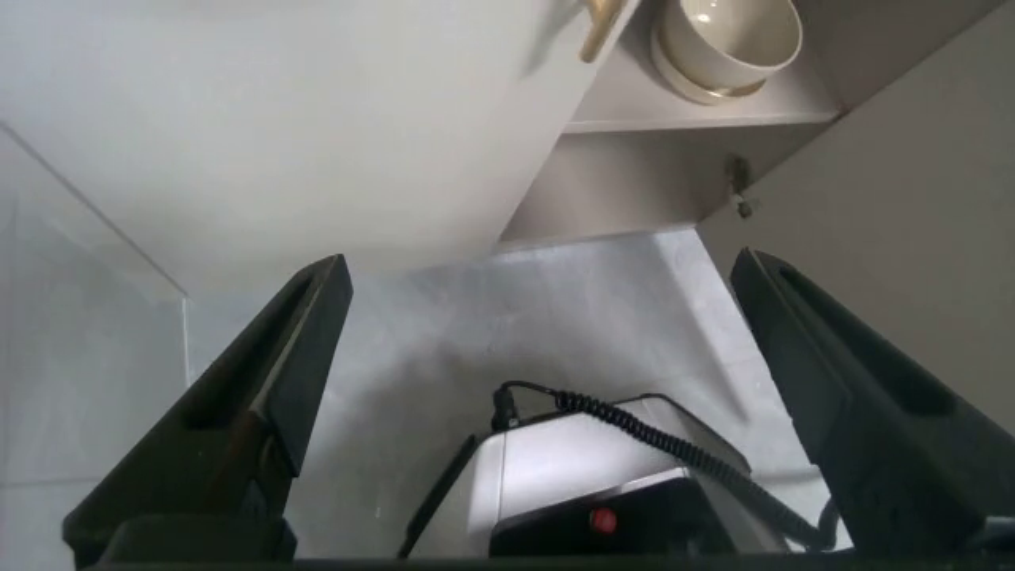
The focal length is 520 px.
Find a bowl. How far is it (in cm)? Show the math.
Location: (733, 38)
Opposite edges: (665, 45), (801, 45)
Size in pixels = 801 - 665 = 136 px
True size: about 13.6 cm
Distance = focal length * true size / size in pixels = 520 * 13.6 / 136 = 52.0 cm
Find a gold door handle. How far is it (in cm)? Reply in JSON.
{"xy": [600, 29], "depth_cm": 30.1}
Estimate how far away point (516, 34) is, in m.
0.319
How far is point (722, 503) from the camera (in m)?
0.599
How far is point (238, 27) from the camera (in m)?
0.265
